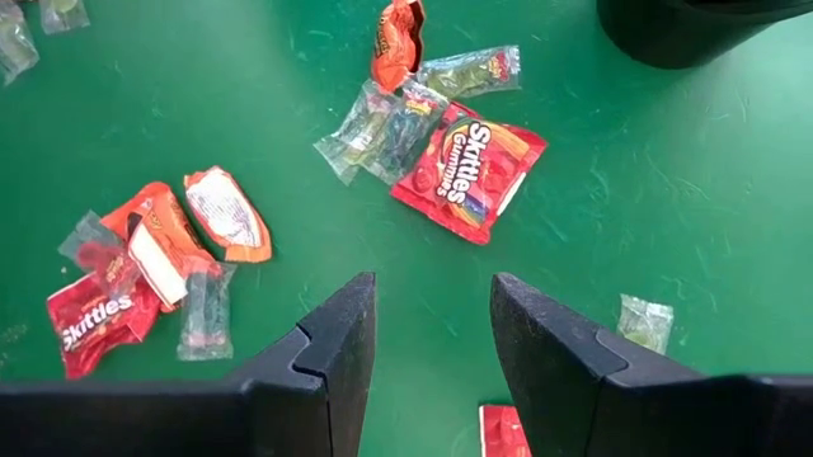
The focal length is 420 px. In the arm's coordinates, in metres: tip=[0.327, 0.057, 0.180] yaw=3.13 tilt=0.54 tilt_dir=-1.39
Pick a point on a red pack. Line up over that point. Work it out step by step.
Red pack: at (459, 188)
Going straight down, the gripper lands at: (449, 294)
Error right in the image ~ 0.007 m
Error up in the image ~ 0.072 m
Image right, in the arm's axes = (cos(yaw), sin(yaw)) = (cos(3.13), sin(3.13)) = (-1.000, 0.012)
Image up, in the arm's axes = (-sin(yaw), cos(yaw)) = (-0.012, -1.000)
Move = error right * image right + error up * image up = 0.007 * (-1.000, 0.012) + 0.072 * (-0.012, -1.000) = (-0.008, -0.072) m
Goal = tip + move = (0.327, 0.057) + (-0.008, -0.072) = (0.319, -0.015) m
Distance to move = sqrt((-0.008)**2 + (-0.072)**2) = 0.072 m
Lined up before moving (within 0.02 m)? 0.072 >= 0.02, so no
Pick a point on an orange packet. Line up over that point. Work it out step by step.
Orange packet: at (230, 220)
Going straight down, the gripper lands at: (449, 294)
Error right in the image ~ -0.154 m
Error up in the image ~ 0.051 m
Image right, in the arm's axes = (cos(yaw), sin(yaw)) = (cos(3.13), sin(3.13)) = (-1.000, 0.012)
Image up, in the arm's axes = (-sin(yaw), cos(yaw)) = (-0.012, -1.000)
Move = error right * image right + error up * image up = -0.154 * (-1.000, 0.012) + 0.051 * (-0.012, -1.000) = (0.153, -0.053) m
Goal = tip + move = (0.327, 0.057) + (0.153, -0.053) = (0.480, 0.004) m
Distance to move = sqrt(0.153**2 + (-0.053)**2) = 0.162 m
Lined up before moving (within 0.02 m)? 0.162 >= 0.02, so no
